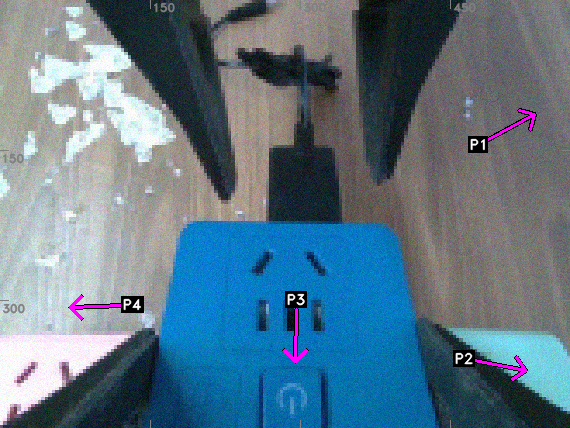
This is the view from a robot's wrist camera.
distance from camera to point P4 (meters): 0.184
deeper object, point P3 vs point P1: point P1
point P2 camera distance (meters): 0.097
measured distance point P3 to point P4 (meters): 0.146
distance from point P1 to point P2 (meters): 0.186
